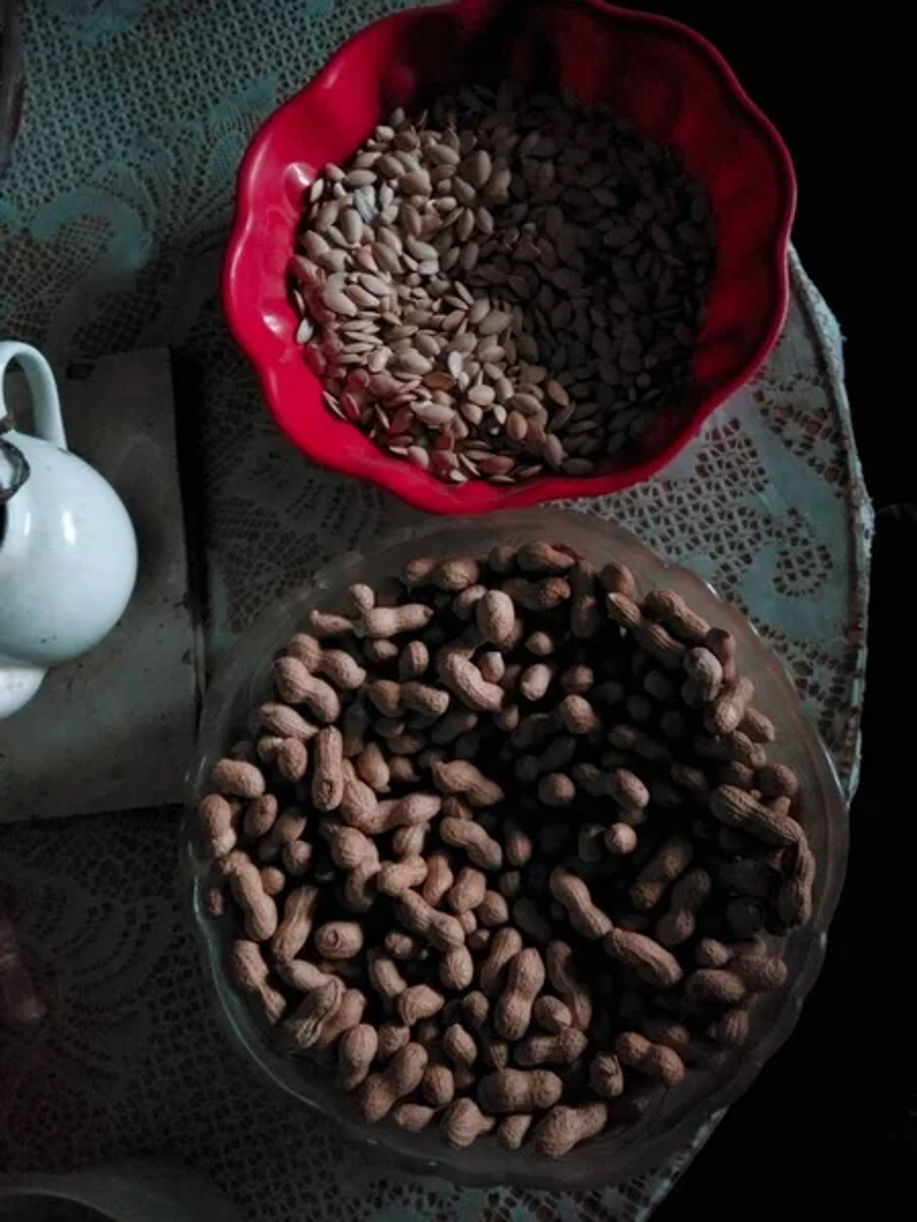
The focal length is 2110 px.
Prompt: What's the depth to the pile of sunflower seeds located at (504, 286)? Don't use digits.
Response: thirty-five inches

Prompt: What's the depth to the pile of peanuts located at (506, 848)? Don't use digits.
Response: thirty-one inches

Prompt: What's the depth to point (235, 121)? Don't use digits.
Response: thirty-six inches

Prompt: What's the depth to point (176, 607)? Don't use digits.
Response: thirty-five inches

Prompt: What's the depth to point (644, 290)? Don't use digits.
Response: thirty-four inches

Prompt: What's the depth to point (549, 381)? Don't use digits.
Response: thirty-four inches

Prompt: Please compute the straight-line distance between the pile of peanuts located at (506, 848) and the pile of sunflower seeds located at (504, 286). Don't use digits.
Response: ten inches

